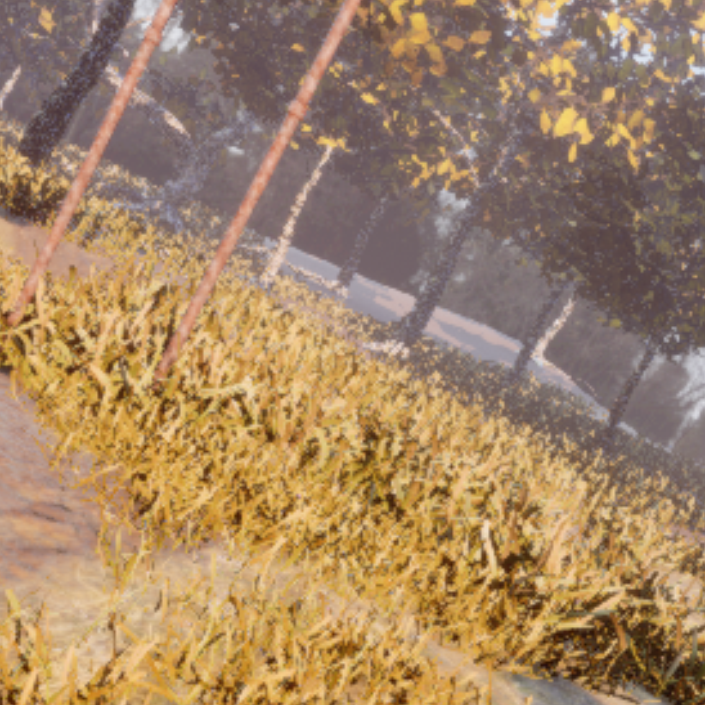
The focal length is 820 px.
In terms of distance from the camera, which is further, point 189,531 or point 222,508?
point 222,508

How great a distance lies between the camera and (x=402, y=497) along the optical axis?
31.5 feet

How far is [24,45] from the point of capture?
77.6 metres

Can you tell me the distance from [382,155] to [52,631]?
52912mm

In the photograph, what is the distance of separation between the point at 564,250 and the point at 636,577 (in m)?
31.6

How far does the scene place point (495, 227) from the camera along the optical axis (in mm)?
53432

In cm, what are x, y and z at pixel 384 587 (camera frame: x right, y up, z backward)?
(29, -209, -705)

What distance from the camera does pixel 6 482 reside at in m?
6.48

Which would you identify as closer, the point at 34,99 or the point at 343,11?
the point at 343,11

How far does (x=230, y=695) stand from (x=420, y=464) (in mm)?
7800

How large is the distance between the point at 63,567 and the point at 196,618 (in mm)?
986

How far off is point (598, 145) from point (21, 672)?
50.9m

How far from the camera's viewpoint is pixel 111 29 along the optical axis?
33820mm

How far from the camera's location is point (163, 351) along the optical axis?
10814 mm

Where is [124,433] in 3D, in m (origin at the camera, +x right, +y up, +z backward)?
(-2.20, -0.83, -8.05)

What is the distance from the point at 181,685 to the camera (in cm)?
449

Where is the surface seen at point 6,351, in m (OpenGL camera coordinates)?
(-4.16, -0.04, -10.16)

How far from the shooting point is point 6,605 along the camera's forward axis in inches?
191

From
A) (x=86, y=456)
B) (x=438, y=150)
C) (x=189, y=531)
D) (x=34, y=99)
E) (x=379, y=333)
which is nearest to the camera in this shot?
(x=189, y=531)

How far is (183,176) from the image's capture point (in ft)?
227

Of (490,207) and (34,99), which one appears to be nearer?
(490,207)

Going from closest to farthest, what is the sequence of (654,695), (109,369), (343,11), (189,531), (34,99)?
(189,531) < (654,695) < (343,11) < (109,369) < (34,99)

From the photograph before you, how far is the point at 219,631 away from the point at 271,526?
2.36 m
